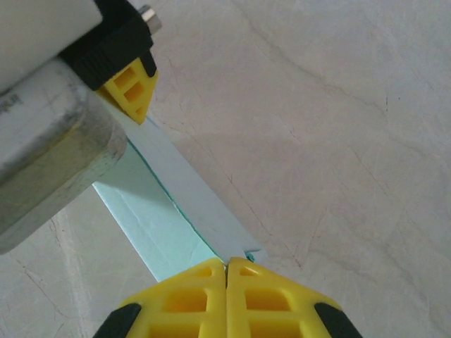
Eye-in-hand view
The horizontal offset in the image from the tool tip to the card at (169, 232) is 3 cm left.
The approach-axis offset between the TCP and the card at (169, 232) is 4 cm.
